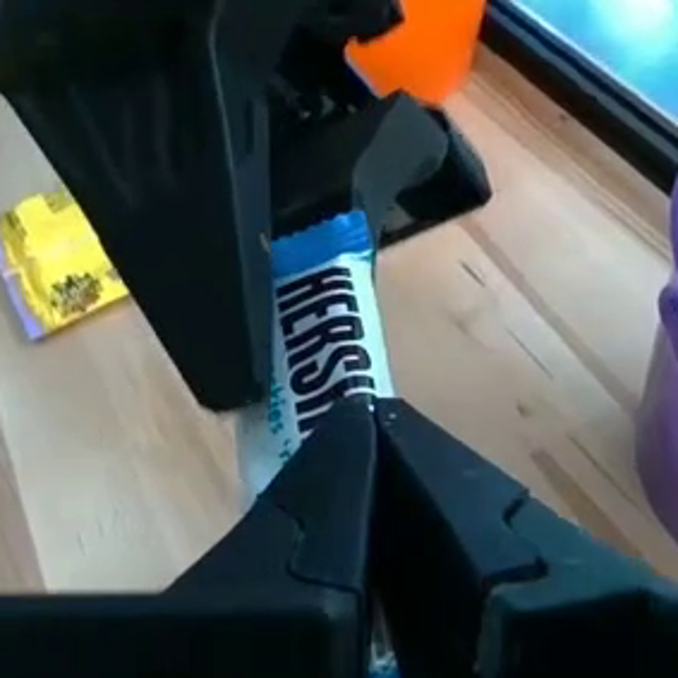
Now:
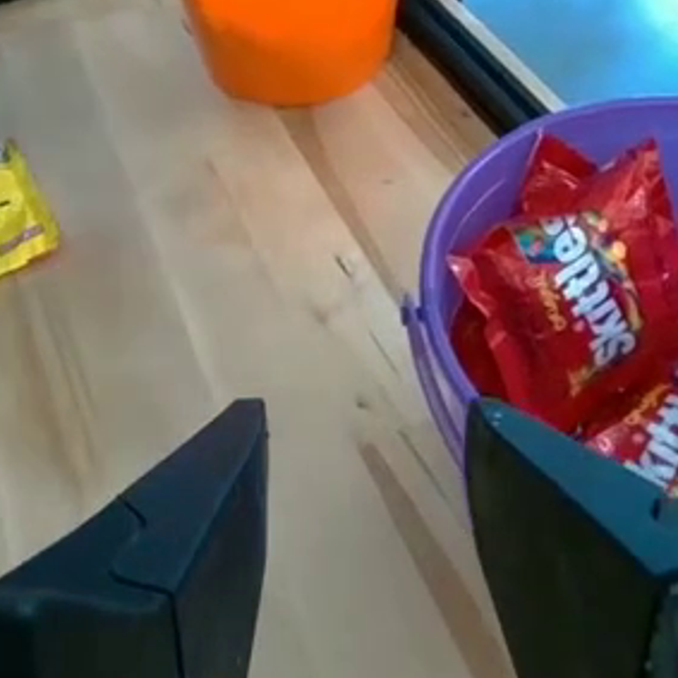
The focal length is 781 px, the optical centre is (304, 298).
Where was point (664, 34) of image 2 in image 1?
[634, 46]
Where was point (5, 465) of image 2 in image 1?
[161, 497]
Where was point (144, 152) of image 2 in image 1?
hidden
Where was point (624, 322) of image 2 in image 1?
out of view
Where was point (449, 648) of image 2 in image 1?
hidden
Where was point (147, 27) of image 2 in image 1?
hidden
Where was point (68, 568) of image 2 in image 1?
on the gripper
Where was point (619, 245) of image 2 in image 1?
out of view
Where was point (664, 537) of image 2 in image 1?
on the gripper
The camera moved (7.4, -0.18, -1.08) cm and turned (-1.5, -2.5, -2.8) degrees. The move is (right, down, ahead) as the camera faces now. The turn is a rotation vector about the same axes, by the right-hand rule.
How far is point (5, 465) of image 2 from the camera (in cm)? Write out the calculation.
In image 1: (161, 497)
Lens distortion: small
With the camera's turn undone = (161, 497) rotated by (1.5, 2.5, 2.8) degrees = (188, 468)
Parallax in x = 188 - 5 = 183 px
Pixels from centre = 188 - 304 = -116 px
Depth = (focal length * move right - pixels from centre * move ahead) / parallax = (781 * 7.4 - (-116) * (-1.08)) / 183 = (5779.4 - 125.28) / 183 = 5654.12 / 183 = 30.9 cm
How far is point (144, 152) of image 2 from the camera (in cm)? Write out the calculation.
In image 1: hidden, so can't triangulate
Depth: about 41.7 cm
